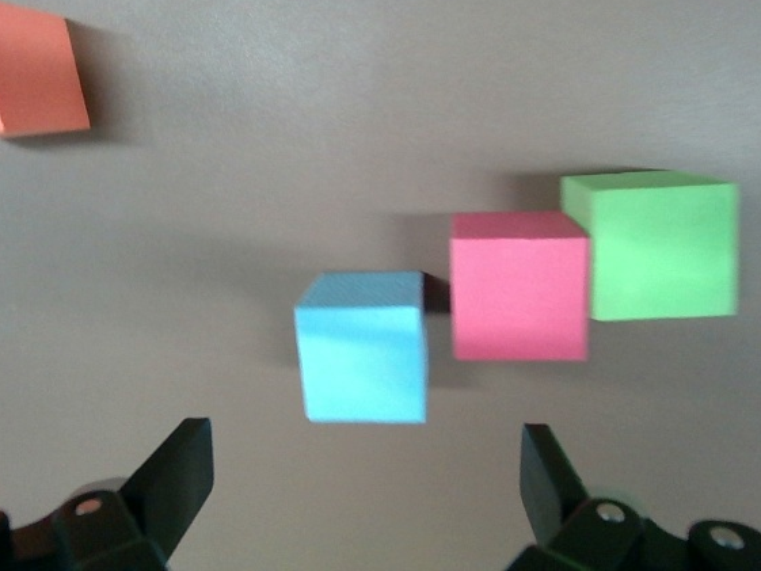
To increase the gap between the pink block at pixel <518, 262> and the light blue block at pixel <361, 334> by moving only the pink block at pixel <518, 262>, do I sweep it left or right in the image? Return JSON.

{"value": "right"}

If an object sitting exactly at the photo's centre swapped places with the pink block at pixel <518, 262>, which way would that object move, left or right? Return JSON.

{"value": "right"}

To check whether a tray fits between them, you run a ruler from the light blue block at pixel <361, 334> toward the green block at pixel <659, 225>. Which way in the picture does it point, left or right? Return JSON.

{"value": "right"}

